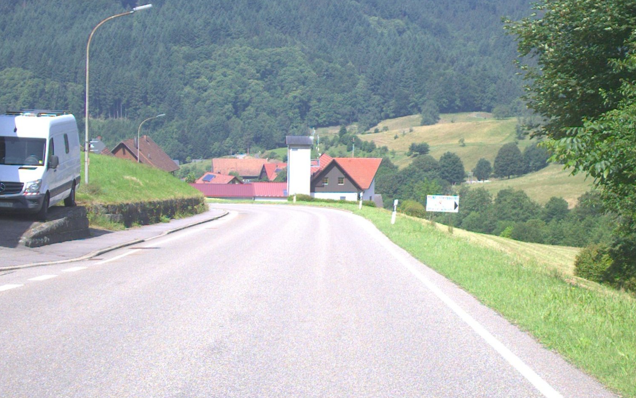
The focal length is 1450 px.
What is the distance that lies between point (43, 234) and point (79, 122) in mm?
7711

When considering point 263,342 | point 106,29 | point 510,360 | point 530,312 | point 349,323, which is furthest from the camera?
point 106,29

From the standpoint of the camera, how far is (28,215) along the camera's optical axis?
37.0m

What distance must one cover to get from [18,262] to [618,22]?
12.0m

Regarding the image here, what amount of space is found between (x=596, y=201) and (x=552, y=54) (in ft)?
15.9

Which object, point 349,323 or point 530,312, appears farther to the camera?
point 530,312

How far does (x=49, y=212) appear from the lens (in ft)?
126

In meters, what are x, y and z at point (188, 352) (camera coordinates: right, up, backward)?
(-1.17, -1.37, -13.06)

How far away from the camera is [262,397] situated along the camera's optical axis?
10406 millimetres

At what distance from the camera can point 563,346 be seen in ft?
45.1

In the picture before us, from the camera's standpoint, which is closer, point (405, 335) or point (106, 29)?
point (405, 335)

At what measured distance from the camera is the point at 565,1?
25161mm

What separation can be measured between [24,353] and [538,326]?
5.85 metres

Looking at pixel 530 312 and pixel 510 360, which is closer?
pixel 510 360

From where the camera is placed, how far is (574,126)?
25322mm

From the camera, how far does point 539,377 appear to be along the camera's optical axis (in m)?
11.7

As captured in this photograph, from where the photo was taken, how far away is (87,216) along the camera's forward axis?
39.3 meters

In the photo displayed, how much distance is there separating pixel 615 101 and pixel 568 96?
1.11 metres

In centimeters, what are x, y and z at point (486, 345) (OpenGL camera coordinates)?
(163, -140, -1395)

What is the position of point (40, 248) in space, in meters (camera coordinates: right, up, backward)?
(-6.05, -1.06, -31.69)

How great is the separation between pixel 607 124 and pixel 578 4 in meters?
2.30

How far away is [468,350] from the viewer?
44.3ft

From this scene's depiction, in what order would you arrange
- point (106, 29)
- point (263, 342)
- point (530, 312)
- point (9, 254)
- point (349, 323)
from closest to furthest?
point (263, 342) → point (349, 323) → point (530, 312) → point (9, 254) → point (106, 29)
